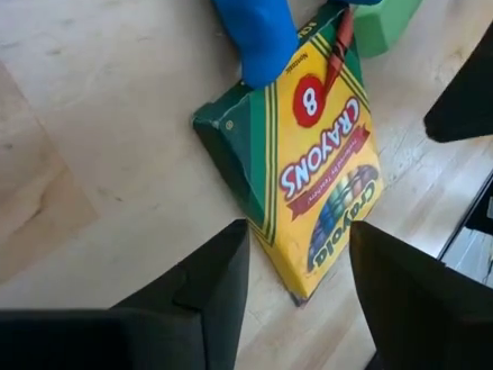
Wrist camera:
The TCP must translate sideways to align with the yellow-and-green Crayola box at [288, 135], by 3 millimetres left.
The sideways and vertical offset from the gripper's axis to the green eraser block at [382, 19] is 36 millimetres right and 63 millimetres up.
Along where the gripper points, the separation between its tips and the yellow-and-green Crayola box at [288, 135] is 22 millimetres.
The along-axis distance from the fingertips to the green eraser block at [382, 19] works out to 60 millimetres.
